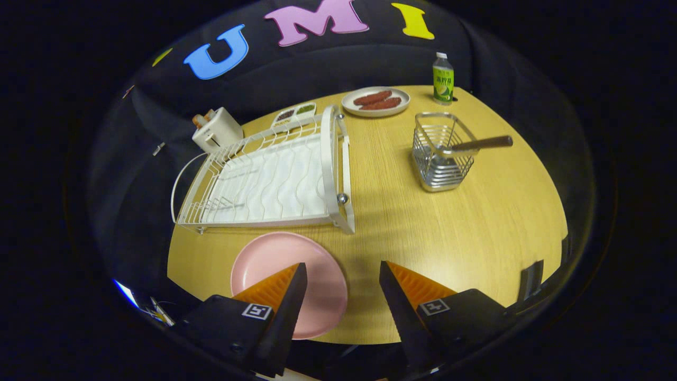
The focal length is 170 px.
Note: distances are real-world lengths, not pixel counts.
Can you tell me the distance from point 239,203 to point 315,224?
20.4 cm

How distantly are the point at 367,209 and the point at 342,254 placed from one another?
85 mm

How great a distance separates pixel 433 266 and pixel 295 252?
19.8 centimetres

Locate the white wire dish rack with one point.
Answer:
[264, 174]

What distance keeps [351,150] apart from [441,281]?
1.037 feet

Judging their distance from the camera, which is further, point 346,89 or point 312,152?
point 346,89

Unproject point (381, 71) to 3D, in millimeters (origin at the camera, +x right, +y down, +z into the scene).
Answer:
(160, -591, 514)

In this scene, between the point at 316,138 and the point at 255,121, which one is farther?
the point at 255,121

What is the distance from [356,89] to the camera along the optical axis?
0.59 metres

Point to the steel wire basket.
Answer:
(441, 159)

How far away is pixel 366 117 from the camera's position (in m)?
0.41

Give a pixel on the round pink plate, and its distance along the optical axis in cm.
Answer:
[322, 288], 20.3 cm

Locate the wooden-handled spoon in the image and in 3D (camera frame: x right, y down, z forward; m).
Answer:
(478, 144), at (0.161, -0.072, 0.148)

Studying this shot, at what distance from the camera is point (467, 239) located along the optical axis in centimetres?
19.2

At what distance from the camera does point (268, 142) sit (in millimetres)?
463

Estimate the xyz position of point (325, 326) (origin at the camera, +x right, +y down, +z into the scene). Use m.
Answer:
(-0.023, 0.197, 0.167)

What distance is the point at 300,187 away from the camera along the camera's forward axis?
316 mm

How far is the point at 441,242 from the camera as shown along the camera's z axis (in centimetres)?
20.3

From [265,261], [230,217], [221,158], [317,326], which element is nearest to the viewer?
[317,326]

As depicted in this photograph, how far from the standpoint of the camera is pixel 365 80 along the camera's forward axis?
555 mm

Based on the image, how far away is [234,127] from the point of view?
0.47 m
